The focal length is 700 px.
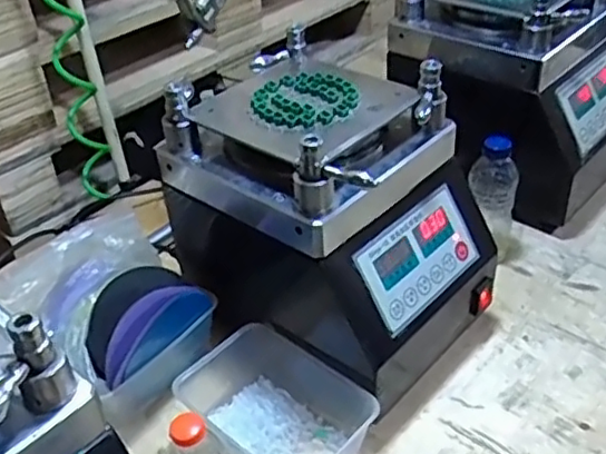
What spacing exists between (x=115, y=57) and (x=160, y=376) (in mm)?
619

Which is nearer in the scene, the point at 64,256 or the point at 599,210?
the point at 64,256

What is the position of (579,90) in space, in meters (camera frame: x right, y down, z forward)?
(0.346, -0.171, 0.880)

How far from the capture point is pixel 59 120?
1044 millimetres

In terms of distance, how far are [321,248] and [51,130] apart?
0.605 meters

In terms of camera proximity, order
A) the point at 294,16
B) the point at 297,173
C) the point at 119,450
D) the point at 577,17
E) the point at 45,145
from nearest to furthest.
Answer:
1. the point at 119,450
2. the point at 297,173
3. the point at 577,17
4. the point at 45,145
5. the point at 294,16

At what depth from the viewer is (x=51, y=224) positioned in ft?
3.640

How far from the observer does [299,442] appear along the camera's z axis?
0.685m

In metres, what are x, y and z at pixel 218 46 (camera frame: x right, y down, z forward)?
(-0.148, -0.318, 1.224)

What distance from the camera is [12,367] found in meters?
0.422

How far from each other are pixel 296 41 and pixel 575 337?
17.72 inches

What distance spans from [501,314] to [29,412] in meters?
0.548

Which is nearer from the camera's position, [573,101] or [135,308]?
[135,308]

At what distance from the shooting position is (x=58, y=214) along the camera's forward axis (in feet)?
3.651

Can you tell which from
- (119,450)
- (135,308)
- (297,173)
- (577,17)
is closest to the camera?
(119,450)

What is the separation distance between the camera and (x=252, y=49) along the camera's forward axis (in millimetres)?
1313

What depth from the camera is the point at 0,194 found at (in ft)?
3.307

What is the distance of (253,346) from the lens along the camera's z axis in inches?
28.33

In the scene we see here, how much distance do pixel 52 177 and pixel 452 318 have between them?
655mm

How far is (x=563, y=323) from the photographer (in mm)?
802

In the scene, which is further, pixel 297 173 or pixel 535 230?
pixel 535 230

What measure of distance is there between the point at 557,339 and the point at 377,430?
23.8 centimetres

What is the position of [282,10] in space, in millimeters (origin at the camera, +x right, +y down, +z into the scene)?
(-43, -453, 1459)
